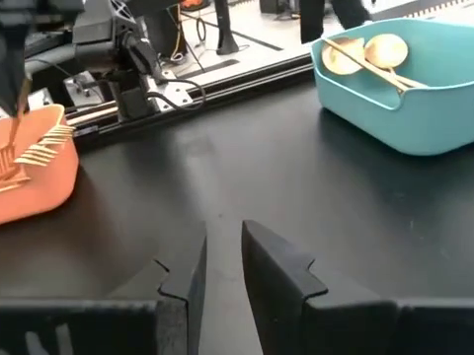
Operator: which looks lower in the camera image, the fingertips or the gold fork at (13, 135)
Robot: In the camera image, the fingertips appear lower than the gold fork at (13, 135).
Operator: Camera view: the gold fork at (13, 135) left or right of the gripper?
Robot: Left, no doubt.
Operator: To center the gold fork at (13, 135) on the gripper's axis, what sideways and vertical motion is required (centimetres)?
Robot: The gripper should go 25.5 centimetres left and 4.0 centimetres down.
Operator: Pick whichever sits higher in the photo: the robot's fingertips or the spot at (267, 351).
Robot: The robot's fingertips are higher in the photo.
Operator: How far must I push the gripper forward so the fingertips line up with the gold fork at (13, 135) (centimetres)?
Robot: 32.4 centimetres in the pointing direction.
